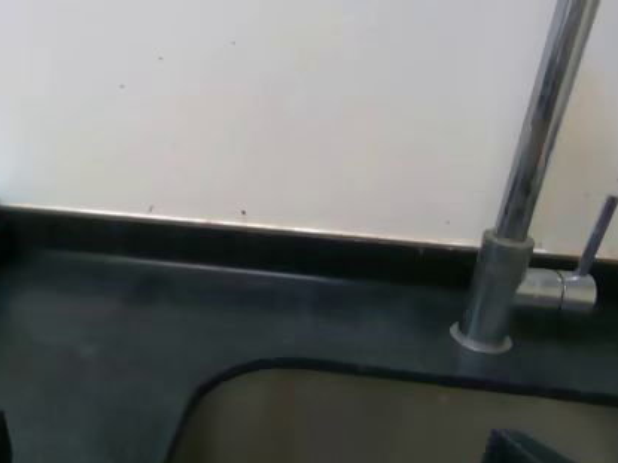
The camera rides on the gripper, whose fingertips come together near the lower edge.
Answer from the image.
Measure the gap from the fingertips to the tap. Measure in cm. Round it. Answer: About 34 cm.
